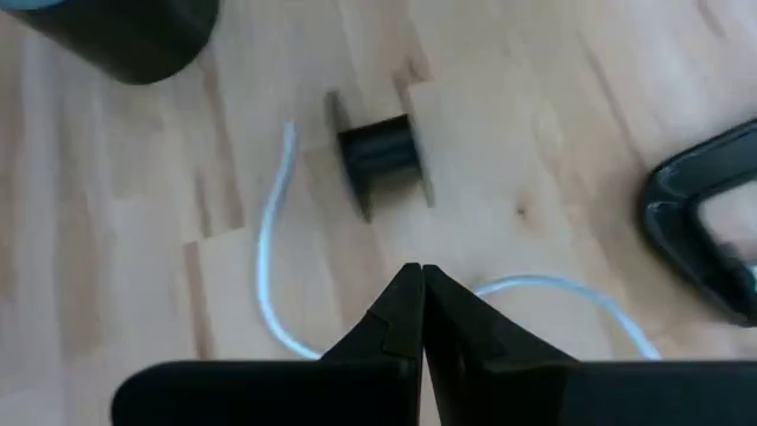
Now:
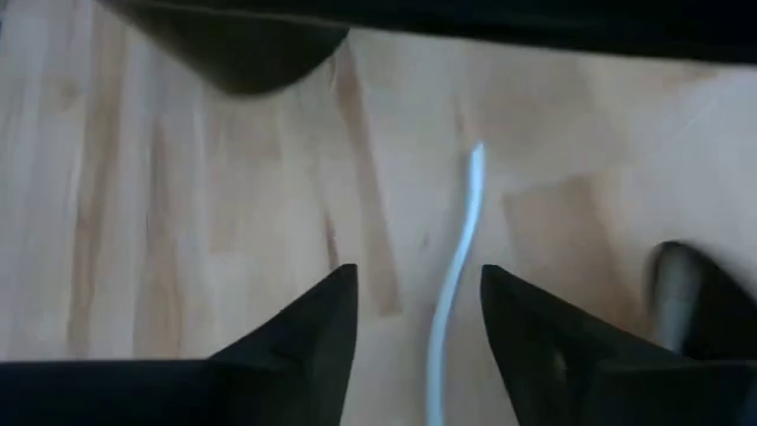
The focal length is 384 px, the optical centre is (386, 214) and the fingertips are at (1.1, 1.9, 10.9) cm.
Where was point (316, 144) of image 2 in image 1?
[188, 119]
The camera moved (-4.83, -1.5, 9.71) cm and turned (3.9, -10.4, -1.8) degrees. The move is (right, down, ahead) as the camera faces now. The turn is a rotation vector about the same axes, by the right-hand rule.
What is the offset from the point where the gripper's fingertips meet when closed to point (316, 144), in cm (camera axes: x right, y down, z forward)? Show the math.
In image 1: (188, 119)
Lens distortion: small
Corrected for the turn = (188, 119) rotated by (-3.9, 10.4, 1.8) degrees = (274, 147)
Disparity in x = 274 - 316 = -42 px
Pixels from centre = 274 - 386 = -112 px
Depth = (focal length * move right - pixels from centre * move ahead) / disparity = (384 * (-4.83) - (-112) * 9.71) / (-42) = (-1854.72 - (-1087.52)) / (-42) = -767.2 / (-42) = 18.3 cm
Right of the camera = (x - centre x) * depth / focal length = (316 - 386) * 18.3 / 384 = -3.3 cm
Down from the camera = (y - centre y) * depth / focal length = (144 - 214) * 18.3 / 384 = -3.3 cm
From the fingertips = (right, down, depth) - fingertips = (-3.3, -3.3, 18.3) - (1.1, 1.9, 10.9) = (-4.4, -5.2, 7.4) cm
Between the fingers? no
